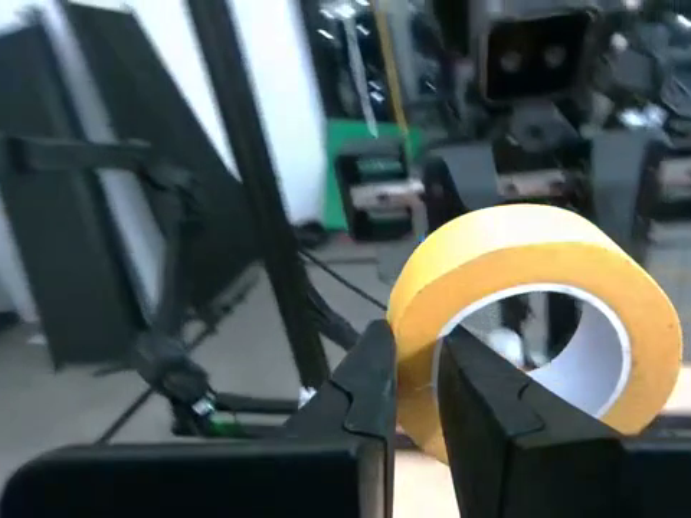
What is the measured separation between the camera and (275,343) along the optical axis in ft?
7.993

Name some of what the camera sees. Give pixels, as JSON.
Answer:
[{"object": "yellow tape roll", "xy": [526, 308]}]

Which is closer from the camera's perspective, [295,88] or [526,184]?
[526,184]

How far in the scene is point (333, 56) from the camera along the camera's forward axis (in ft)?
8.074

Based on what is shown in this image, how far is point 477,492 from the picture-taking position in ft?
0.247

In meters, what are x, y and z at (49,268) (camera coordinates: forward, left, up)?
(2.146, 1.306, -0.042)

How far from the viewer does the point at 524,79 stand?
204 millimetres

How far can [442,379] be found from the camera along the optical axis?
0.307 feet

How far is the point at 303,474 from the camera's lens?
0.036 m

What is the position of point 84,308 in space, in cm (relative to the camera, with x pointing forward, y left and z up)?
(219.6, 118.5, -22.7)

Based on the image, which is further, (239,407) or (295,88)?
(295,88)

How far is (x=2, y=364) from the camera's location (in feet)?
9.006

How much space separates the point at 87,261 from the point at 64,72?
770 millimetres

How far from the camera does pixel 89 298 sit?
2.165 m

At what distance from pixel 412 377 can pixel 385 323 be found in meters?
0.013

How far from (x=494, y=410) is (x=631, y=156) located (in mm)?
161

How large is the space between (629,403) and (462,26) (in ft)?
0.688

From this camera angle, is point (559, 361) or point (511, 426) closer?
point (511, 426)
